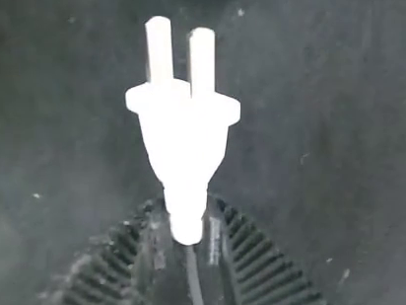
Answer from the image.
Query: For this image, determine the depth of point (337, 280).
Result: Approximately 15.7 cm.
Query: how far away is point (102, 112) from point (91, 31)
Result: Approximately 2.1 cm.
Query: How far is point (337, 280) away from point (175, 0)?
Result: Approximately 10.8 cm.
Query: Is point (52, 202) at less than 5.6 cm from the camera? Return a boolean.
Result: False
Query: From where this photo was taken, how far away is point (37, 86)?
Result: Approximately 11.9 cm.
